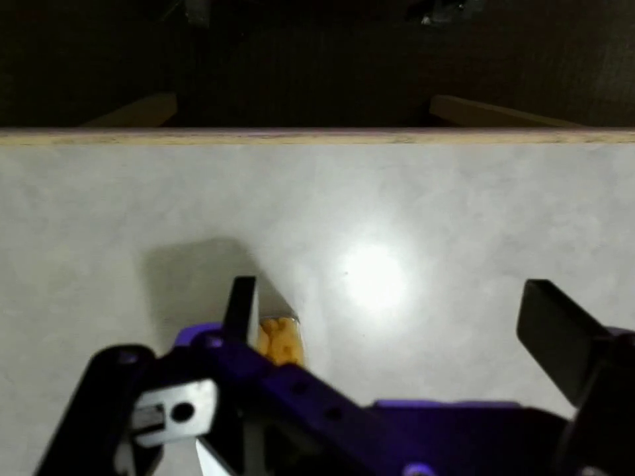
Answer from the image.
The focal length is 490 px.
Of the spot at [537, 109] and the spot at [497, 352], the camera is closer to the spot at [497, 352].
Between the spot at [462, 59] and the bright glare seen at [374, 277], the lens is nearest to the bright glare seen at [374, 277].
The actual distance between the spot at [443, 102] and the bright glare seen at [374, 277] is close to 76.7cm.
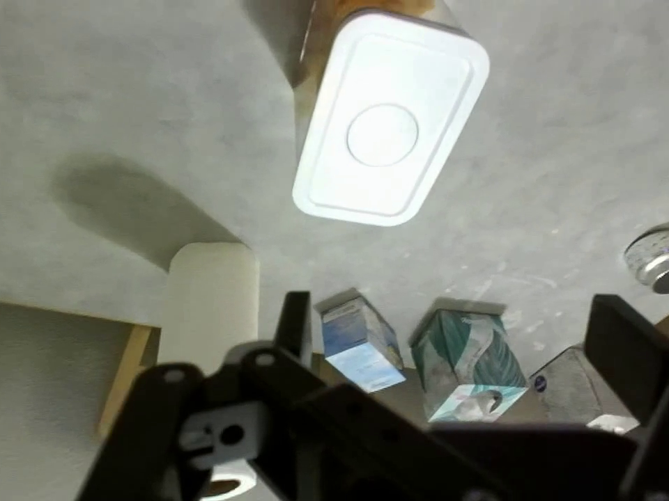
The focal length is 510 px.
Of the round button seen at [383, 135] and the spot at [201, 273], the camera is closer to the round button seen at [383, 135].
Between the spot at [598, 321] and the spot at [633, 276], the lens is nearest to the spot at [598, 321].
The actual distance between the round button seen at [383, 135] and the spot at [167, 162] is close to 29.1cm.
